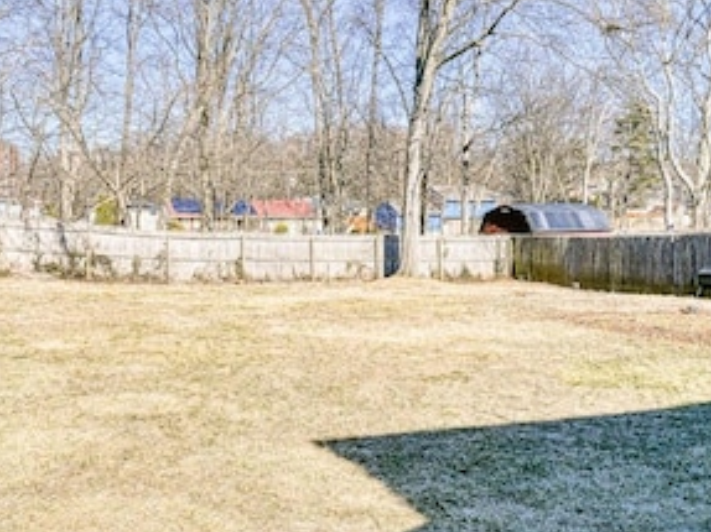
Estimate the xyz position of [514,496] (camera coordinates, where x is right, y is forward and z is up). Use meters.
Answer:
(0.75, 3.85, -1.10)

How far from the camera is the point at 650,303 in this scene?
1363 cm

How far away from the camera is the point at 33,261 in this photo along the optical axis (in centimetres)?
1575

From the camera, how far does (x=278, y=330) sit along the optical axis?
928cm

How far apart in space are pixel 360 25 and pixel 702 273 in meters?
13.2

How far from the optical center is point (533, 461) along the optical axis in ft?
14.5

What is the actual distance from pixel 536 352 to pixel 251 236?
9.90 metres

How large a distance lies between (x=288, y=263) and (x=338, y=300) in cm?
451

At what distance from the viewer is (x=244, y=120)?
2533 centimetres

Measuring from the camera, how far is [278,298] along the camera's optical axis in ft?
43.9

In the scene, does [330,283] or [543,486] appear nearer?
[543,486]

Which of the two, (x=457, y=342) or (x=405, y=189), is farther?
(x=405, y=189)

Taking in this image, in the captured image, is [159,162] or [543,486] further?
[159,162]

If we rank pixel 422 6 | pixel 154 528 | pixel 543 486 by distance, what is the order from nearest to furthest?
pixel 154 528 < pixel 543 486 < pixel 422 6

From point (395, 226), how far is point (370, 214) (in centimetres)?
815

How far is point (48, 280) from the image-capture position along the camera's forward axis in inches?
589

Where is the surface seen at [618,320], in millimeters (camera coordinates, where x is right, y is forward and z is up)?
(3573, 10790, -709)

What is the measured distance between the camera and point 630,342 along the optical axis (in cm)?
869

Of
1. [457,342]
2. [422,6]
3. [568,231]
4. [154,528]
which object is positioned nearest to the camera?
[154,528]

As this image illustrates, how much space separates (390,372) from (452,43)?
12.0 metres

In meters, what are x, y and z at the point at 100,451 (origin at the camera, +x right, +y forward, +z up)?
(-1.47, 4.36, -1.05)

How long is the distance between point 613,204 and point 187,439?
137 ft

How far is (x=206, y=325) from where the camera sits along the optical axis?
9605mm
